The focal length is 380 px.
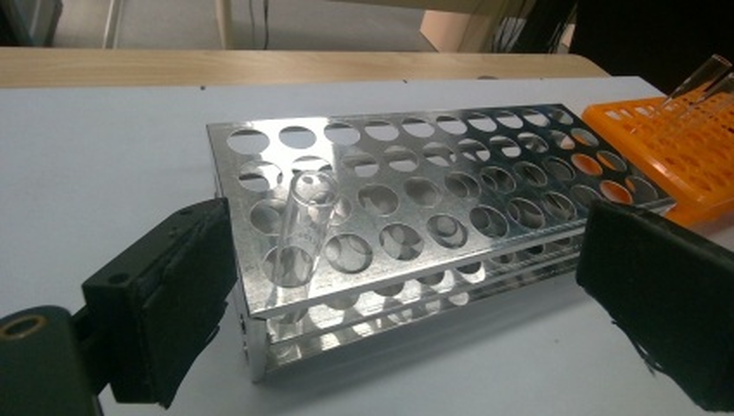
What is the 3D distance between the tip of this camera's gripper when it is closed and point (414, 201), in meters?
0.062

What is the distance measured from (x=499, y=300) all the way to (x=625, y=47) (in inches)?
50.42

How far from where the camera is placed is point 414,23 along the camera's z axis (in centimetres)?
232.9

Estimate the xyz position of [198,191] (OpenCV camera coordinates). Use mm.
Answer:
(-110, -11, 246)

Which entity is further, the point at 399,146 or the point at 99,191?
the point at 99,191

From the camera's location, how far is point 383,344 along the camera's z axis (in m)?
0.202

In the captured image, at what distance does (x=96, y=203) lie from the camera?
0.224 m

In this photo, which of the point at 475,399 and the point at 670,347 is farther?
the point at 475,399

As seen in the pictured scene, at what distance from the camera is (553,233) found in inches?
7.08

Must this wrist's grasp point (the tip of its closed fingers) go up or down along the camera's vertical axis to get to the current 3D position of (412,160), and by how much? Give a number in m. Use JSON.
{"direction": "up", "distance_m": 0.026}

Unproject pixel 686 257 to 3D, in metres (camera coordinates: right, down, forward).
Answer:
(0.060, 0.009, 0.070)

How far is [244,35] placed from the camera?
1521 millimetres

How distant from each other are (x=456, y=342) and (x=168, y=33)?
6.429 feet

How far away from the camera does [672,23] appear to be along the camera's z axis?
1.013m

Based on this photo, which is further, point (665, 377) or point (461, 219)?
point (665, 377)

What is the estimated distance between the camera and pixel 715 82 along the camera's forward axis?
0.293 meters

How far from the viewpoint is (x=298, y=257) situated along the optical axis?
0.141 meters

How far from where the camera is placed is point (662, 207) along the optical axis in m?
0.214

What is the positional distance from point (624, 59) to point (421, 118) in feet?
4.176

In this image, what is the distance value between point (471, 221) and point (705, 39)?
1193 millimetres

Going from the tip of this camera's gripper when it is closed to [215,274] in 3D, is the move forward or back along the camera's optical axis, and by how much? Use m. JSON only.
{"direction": "back", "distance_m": 0.030}

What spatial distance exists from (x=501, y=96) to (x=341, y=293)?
0.360 metres

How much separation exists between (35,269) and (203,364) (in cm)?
10.3

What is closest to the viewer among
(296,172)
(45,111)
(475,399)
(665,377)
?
(296,172)

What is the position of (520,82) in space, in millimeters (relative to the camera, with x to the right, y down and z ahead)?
(186, -153, 455)

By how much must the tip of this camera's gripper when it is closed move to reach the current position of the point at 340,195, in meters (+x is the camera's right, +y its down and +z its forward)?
(-0.021, -0.008, 0.053)

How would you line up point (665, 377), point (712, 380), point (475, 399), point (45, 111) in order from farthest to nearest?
point (45, 111) > point (665, 377) > point (475, 399) > point (712, 380)
